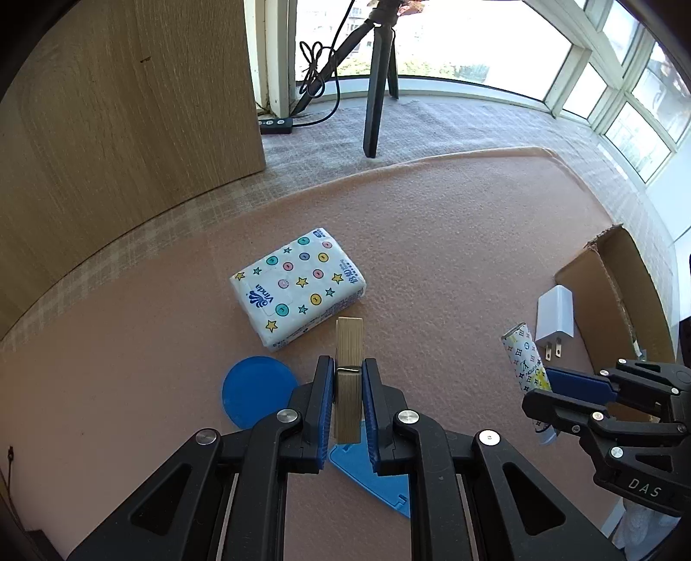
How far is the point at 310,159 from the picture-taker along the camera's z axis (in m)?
0.255

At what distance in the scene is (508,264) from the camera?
0.222m

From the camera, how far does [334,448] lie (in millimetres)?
145

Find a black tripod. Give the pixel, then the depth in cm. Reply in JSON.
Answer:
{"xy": [378, 86], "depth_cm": 21.6}

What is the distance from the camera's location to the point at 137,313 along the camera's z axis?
0.168 m

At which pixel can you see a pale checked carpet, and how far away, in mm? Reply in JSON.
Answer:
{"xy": [454, 125], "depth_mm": 332}

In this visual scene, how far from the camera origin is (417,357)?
0.585 feet

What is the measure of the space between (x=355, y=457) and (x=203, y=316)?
0.467 ft

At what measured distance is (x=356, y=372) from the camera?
11.7 centimetres

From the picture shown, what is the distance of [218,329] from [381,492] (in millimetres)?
157

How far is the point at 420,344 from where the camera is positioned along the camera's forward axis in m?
0.182

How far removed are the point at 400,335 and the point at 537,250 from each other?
0.196m

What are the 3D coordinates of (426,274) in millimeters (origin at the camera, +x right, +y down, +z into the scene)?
(63, -17, 206)

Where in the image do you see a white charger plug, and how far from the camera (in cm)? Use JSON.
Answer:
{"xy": [555, 313], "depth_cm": 17.0}

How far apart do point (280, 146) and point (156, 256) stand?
17.6cm

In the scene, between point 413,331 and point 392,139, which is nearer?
point 413,331

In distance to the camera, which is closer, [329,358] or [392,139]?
[329,358]

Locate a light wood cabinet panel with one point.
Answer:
(130, 108)

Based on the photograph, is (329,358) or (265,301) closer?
(329,358)

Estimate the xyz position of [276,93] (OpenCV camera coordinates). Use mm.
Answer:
(-89, -253, 255)

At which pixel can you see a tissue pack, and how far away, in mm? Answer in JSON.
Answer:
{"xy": [298, 287], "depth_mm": 160}

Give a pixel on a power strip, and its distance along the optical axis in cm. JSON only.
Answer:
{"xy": [277, 125], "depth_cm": 26.6}

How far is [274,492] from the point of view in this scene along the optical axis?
0.163 feet
